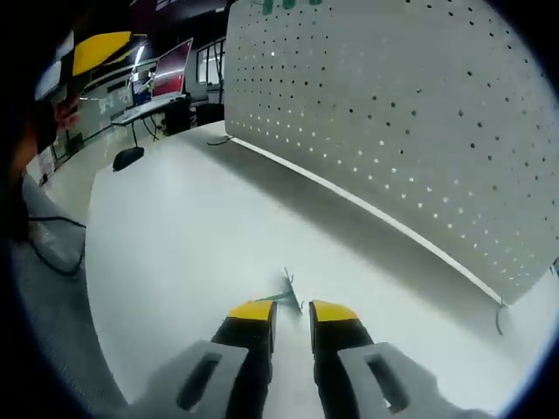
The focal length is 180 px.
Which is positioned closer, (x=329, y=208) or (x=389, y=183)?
(x=389, y=183)

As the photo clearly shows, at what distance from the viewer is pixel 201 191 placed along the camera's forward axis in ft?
0.83

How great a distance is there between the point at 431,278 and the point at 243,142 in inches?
17.59

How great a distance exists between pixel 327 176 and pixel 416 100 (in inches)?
6.89

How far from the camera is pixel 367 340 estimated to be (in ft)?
0.20

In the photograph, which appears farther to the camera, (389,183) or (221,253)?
(389,183)

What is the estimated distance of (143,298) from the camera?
12.3 centimetres

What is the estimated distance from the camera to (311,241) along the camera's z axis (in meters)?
0.20

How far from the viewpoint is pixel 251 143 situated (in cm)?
36.7

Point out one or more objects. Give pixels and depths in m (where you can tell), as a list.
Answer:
- mounting plate (410, 113): 0.150 m
- monitor (172, 68)
- hook assembly (281, 295): 0.151 m
- white counter (183, 236): 0.189 m

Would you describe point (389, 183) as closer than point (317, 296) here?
No

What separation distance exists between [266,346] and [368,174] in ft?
0.75

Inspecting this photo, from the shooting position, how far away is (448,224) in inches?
6.69

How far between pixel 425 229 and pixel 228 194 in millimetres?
279

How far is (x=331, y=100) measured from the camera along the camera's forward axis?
0.685ft

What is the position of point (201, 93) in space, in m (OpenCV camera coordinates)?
(-1.926, -2.606, 3.030)

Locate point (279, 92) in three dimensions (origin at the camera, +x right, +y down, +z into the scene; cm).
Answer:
(-1.7, -20.0, 25.4)

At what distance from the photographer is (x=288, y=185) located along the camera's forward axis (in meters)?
0.28
